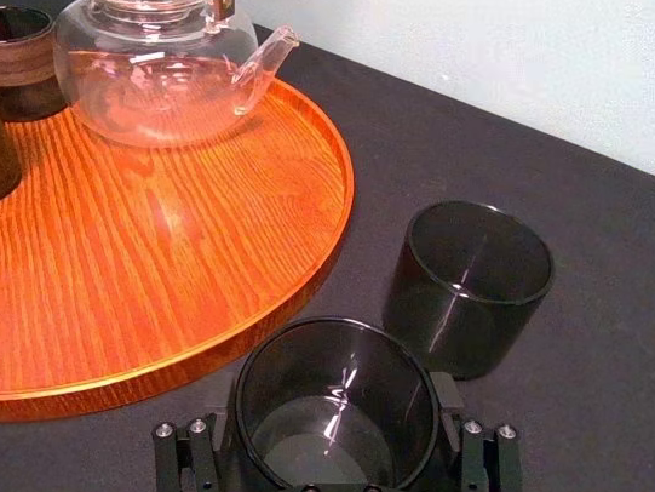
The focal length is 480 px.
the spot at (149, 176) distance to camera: 12.3 inches
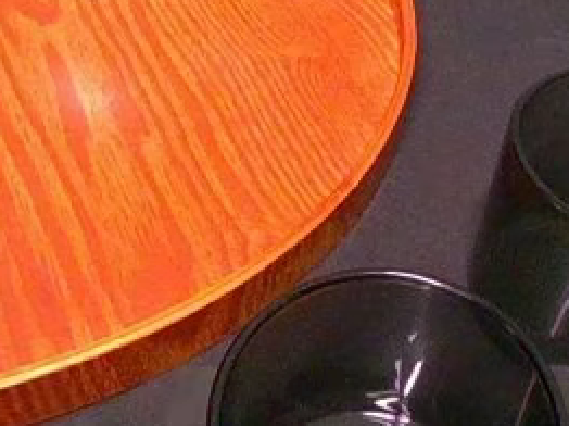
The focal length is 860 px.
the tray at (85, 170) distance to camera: 10.7 inches
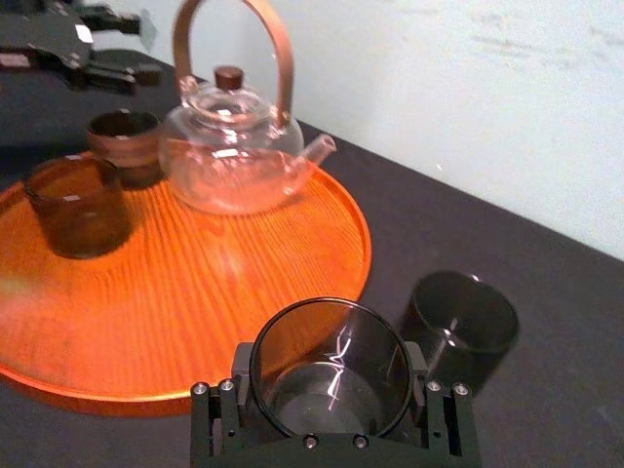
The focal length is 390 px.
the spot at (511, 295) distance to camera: 13.0 inches
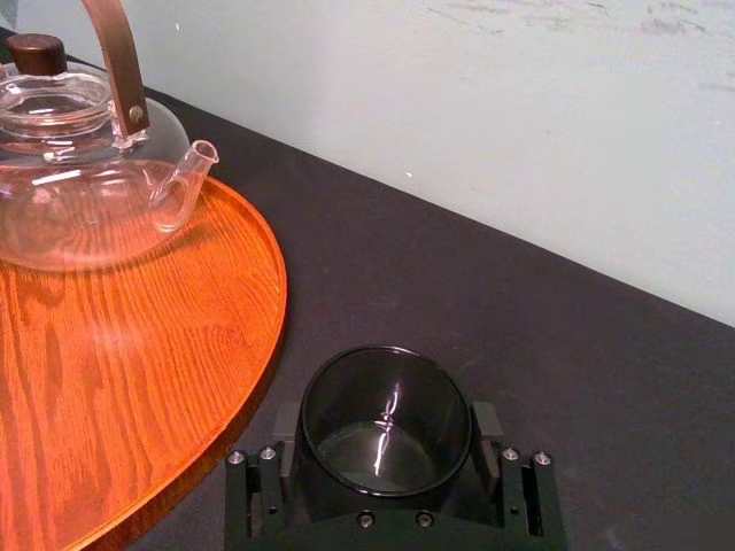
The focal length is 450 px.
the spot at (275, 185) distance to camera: 15.9 inches
